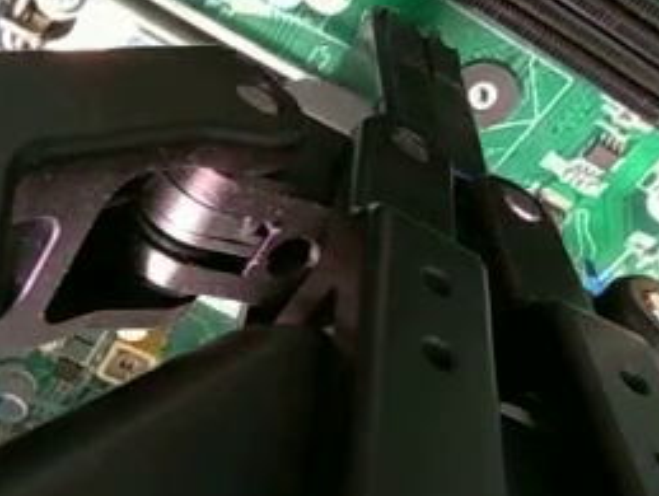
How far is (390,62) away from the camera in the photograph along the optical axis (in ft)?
0.486

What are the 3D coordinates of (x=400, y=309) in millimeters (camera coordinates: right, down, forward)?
(6, 6, 93)

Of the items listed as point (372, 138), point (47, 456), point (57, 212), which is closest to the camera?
point (47, 456)

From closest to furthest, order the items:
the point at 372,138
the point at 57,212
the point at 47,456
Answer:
the point at 47,456, the point at 57,212, the point at 372,138

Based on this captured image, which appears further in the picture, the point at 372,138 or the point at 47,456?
the point at 372,138

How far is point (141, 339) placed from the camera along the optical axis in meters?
0.206

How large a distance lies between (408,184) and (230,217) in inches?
0.84

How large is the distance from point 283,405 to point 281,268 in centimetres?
4.1

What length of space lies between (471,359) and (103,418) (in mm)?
34

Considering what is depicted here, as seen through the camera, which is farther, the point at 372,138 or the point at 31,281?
the point at 372,138

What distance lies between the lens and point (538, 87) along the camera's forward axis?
0.162 m

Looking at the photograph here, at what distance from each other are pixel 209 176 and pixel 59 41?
58mm

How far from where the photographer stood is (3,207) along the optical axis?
8.2 centimetres

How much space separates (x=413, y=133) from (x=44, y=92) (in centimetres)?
5.2

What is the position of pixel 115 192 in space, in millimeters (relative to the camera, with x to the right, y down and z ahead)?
(-24, -6, 115)

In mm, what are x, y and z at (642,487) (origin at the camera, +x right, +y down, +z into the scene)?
(27, 21, 86)

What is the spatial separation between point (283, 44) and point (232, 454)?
0.095 m

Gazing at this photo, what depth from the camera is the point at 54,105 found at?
9.7cm

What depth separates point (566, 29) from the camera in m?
0.149

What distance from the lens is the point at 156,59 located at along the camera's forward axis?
0.115m

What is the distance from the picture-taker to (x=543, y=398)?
0.104 metres

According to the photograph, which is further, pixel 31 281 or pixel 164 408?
pixel 31 281

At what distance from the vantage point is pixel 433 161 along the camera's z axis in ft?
0.423
